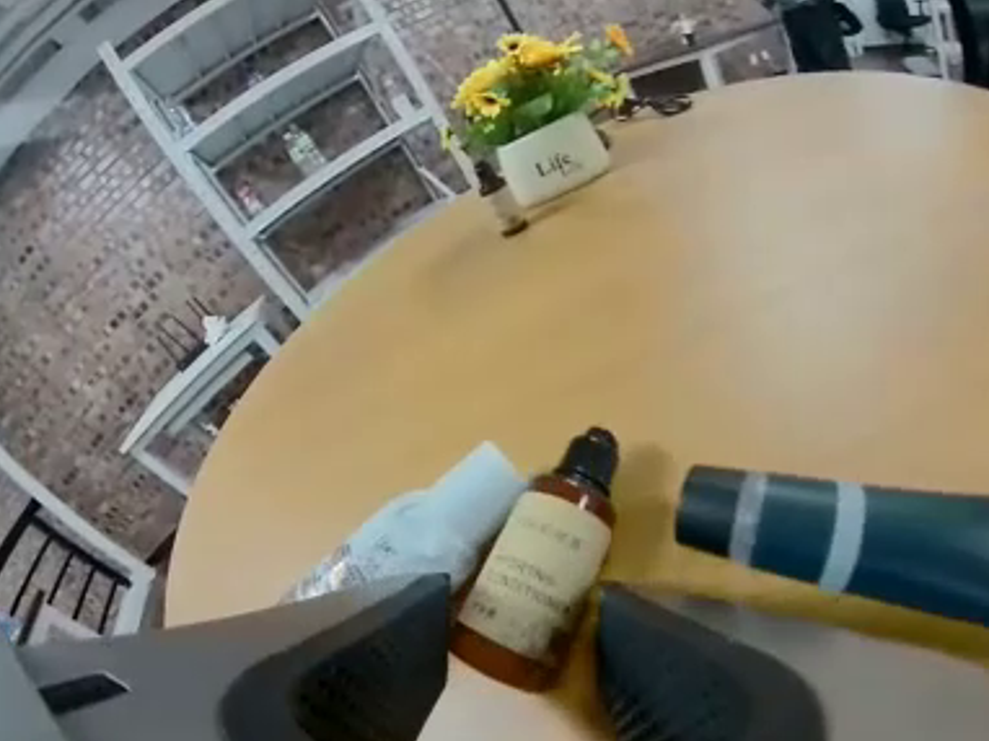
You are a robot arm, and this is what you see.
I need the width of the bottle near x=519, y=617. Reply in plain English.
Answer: The width of the bottle near x=519, y=617 is 3.0 cm.
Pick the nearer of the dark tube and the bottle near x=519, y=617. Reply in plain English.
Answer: Between the dark tube and the bottle near x=519, y=617, the lens is nearest to the dark tube.
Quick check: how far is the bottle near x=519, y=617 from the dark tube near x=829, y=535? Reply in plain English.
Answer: Measured point to point, the bottle near x=519, y=617 and the dark tube near x=829, y=535 are 7.8 cm apart.
